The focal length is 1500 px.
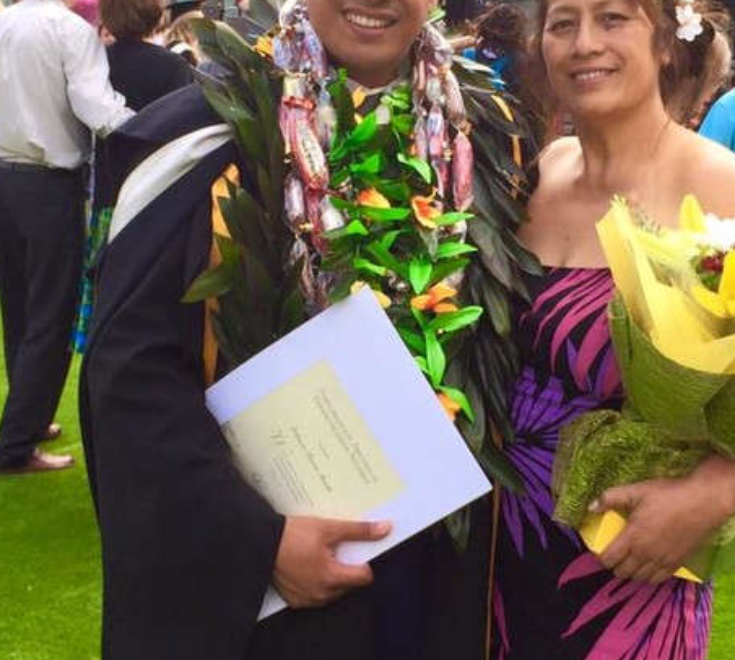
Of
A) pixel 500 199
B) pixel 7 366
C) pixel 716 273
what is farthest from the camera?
pixel 7 366

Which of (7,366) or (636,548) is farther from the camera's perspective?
(7,366)

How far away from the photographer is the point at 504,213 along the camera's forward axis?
7.60 feet

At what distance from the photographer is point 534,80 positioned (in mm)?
2514

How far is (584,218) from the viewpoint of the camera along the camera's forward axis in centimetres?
231

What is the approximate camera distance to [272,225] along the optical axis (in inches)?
82.2

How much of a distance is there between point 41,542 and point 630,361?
346 centimetres

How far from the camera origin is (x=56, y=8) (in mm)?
5468

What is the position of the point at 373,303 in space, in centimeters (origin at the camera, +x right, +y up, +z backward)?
(1, 4, -196)

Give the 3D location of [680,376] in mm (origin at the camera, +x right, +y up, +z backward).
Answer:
(400, -59, -1904)

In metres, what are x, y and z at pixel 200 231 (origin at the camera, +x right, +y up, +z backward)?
(-0.23, 0.14, -2.07)

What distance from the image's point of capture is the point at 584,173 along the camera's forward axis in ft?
7.84

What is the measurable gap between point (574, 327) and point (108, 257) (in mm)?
682

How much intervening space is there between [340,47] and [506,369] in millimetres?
537

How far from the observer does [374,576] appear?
2.17m

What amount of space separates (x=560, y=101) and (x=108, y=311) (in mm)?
821

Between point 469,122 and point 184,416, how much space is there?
646 mm

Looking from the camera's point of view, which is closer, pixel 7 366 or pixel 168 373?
pixel 168 373

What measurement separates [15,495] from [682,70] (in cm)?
370

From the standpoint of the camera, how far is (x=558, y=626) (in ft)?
7.23

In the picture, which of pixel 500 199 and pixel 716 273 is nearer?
pixel 716 273

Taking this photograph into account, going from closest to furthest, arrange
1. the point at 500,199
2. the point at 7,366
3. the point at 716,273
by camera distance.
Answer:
the point at 716,273, the point at 500,199, the point at 7,366

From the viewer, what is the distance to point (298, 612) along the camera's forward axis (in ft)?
6.77
